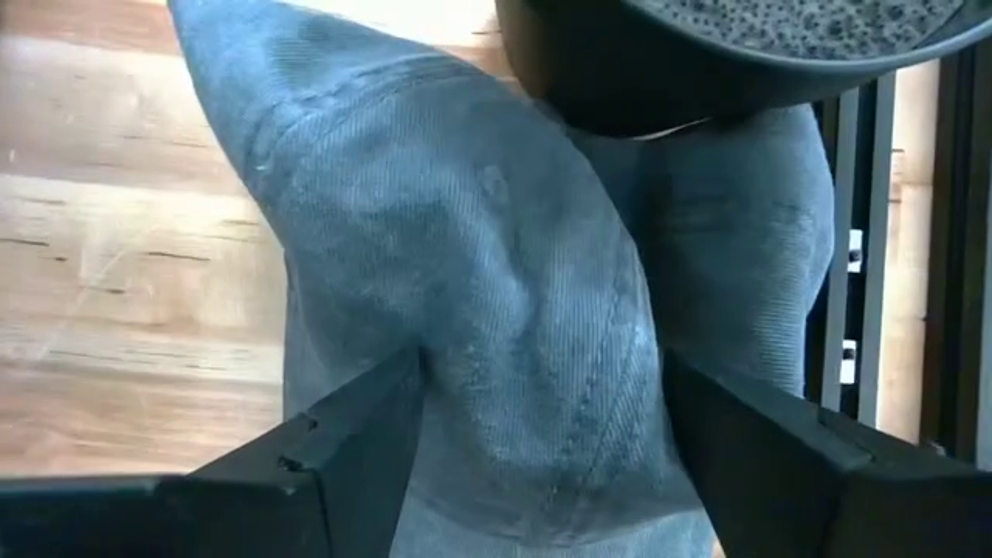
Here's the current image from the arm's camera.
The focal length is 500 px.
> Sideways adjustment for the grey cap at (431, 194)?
1.0 inches left.
